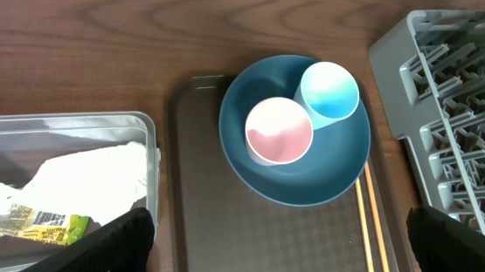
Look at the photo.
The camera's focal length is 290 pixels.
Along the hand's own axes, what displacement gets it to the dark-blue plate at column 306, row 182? 34 mm right, 173 mm down and 239 mm forward
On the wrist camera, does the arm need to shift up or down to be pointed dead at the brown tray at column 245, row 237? Down
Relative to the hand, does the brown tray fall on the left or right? Left
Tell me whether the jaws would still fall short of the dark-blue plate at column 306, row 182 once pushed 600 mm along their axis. No
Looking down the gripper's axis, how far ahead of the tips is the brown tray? Around 182 mm
